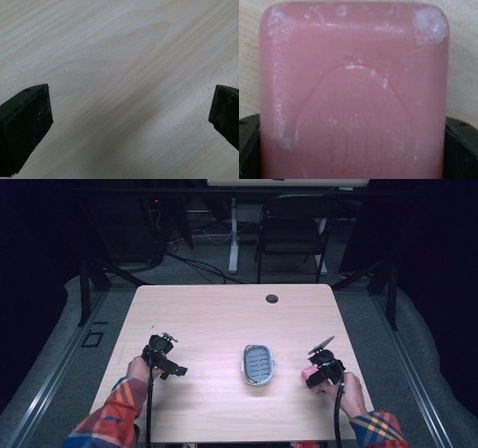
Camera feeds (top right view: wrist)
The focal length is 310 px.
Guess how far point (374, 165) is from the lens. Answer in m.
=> 0.082 m.
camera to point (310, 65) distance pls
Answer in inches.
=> 3.1 in.
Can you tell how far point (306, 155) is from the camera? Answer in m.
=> 0.080 m.
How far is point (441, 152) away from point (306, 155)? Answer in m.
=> 0.037 m.
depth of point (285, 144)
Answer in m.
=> 0.080 m.
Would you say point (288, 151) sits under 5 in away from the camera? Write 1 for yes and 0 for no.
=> 1
